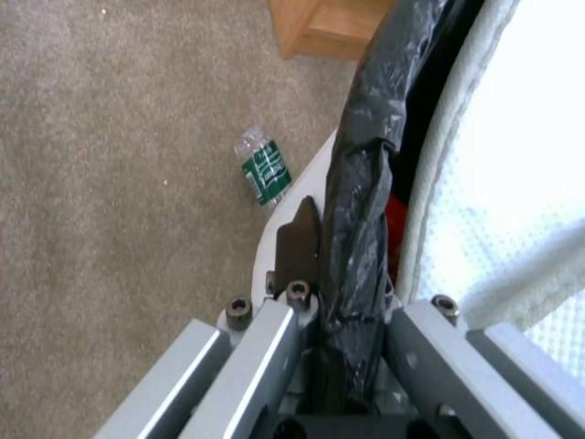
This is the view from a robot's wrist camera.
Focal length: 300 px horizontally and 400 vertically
- For this image, determine the depth of point 446,376. Roughly is fine.
- 68 mm
- In the actual world, point 186,344 is how far from point 69,286? Roughly is fine.
- 319 mm
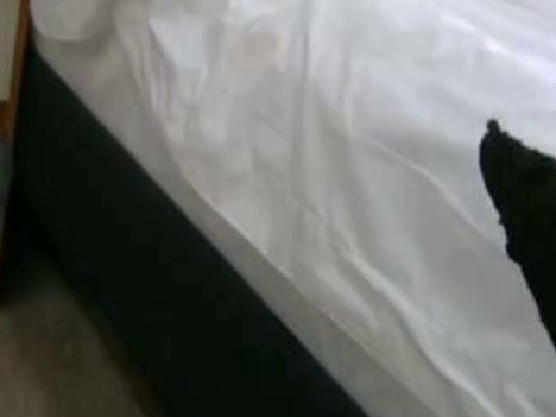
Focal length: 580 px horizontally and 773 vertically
- For this image, determine the depth of point 35,390. Roughly is fine.
- 762 mm
- In the actual world, point 14,248 is how far from point 35,390? Roughly is fine.
- 223 mm
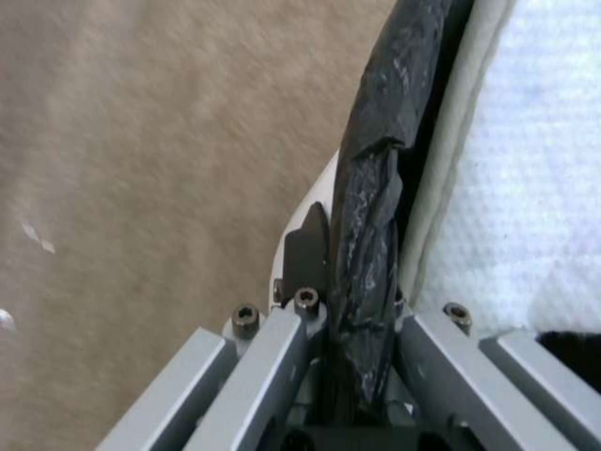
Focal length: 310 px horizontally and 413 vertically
- For this image, determine the depth of point 41,190. Roughly is fine.
- 356 mm
- In the actual world, point 41,190 is how far from point 354,57? Roughly is fine.
- 453 mm
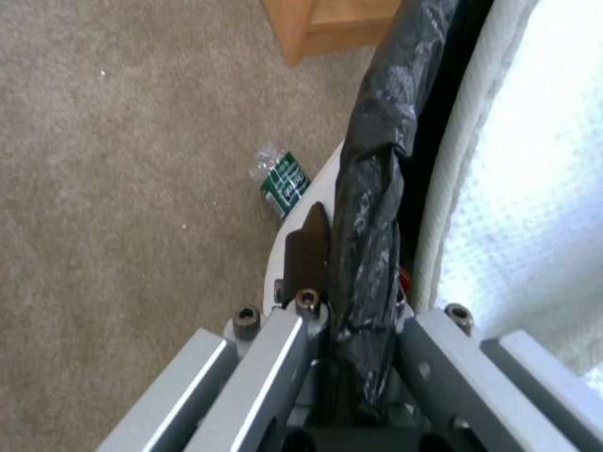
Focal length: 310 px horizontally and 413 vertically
- For this image, determine the depth of point 573,414. Roughly is fine.
- 63 mm
- In the actual world, point 174,137 is how far from point 316,105? Roughly is fine.
- 200 mm
